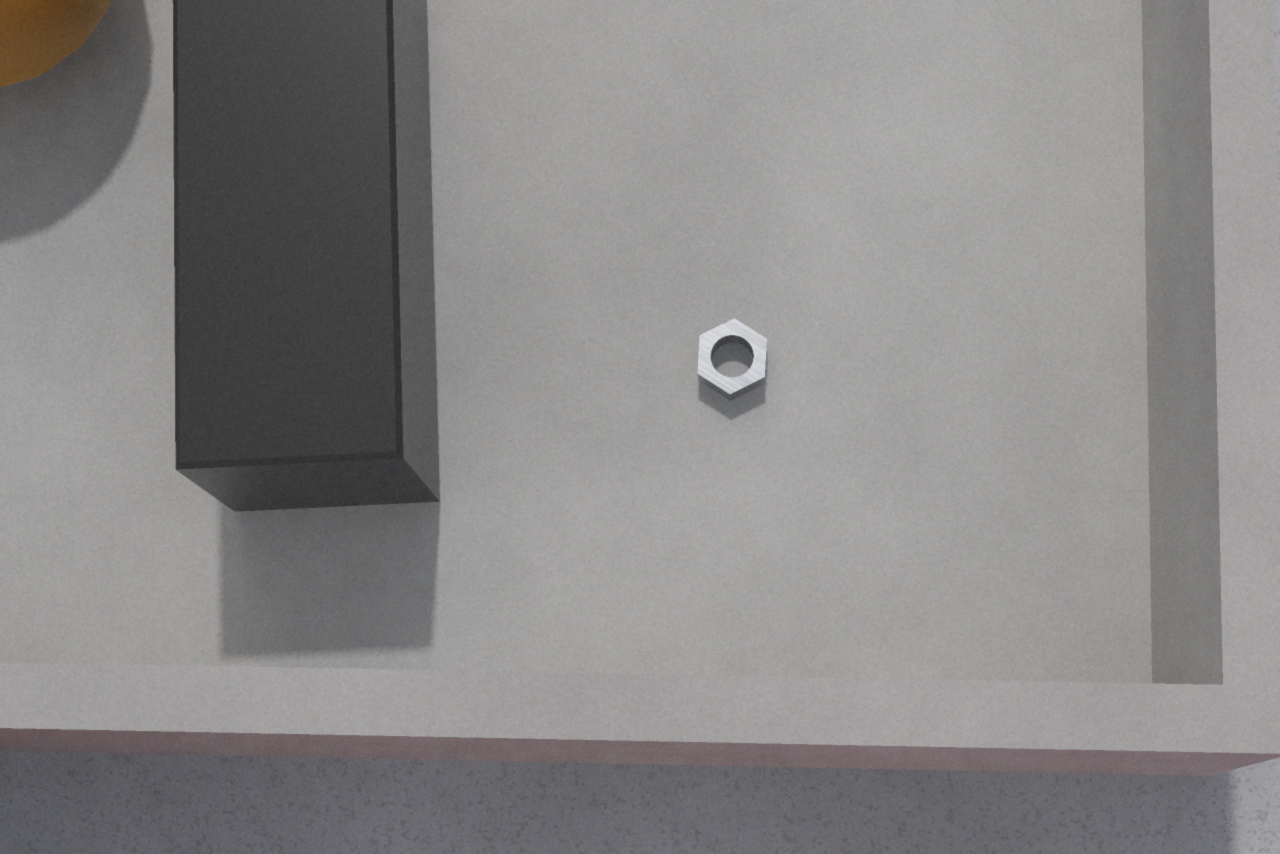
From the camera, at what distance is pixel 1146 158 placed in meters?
0.47

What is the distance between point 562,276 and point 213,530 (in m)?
0.08

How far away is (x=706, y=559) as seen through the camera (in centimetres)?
46.7

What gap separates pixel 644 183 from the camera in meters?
0.48

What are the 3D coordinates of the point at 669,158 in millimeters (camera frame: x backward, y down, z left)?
(-482, -53, -6)

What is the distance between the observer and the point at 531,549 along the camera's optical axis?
469 mm

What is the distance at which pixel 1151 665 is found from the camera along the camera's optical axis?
459 mm

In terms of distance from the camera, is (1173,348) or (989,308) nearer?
(1173,348)

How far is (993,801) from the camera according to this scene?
1.507 feet

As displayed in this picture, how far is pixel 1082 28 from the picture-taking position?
483 millimetres

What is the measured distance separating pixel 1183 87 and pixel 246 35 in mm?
166

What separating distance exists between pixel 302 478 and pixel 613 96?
0.10 meters

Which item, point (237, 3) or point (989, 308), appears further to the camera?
point (989, 308)

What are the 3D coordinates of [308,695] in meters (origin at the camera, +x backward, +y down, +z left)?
(-0.394, 0.043, 0.053)

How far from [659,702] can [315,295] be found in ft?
0.32

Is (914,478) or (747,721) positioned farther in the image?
(914,478)

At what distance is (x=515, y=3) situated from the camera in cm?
49.0
